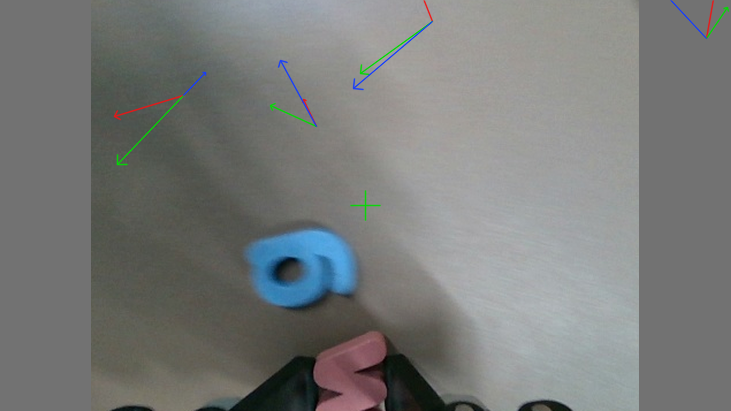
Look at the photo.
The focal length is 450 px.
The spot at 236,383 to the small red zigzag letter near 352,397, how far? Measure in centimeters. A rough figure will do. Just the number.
5
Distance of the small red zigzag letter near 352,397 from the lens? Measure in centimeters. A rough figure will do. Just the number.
14
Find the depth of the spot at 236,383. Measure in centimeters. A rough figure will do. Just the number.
16
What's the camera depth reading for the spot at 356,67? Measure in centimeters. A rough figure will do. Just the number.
15
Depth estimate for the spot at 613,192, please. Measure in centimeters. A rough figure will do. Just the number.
15
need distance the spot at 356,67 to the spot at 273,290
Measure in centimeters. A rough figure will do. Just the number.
8
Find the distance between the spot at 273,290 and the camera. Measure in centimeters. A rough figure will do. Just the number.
15
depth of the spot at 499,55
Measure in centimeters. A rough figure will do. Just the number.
15
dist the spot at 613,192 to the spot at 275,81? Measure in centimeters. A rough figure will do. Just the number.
12
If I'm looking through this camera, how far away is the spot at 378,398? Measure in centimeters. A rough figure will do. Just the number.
14
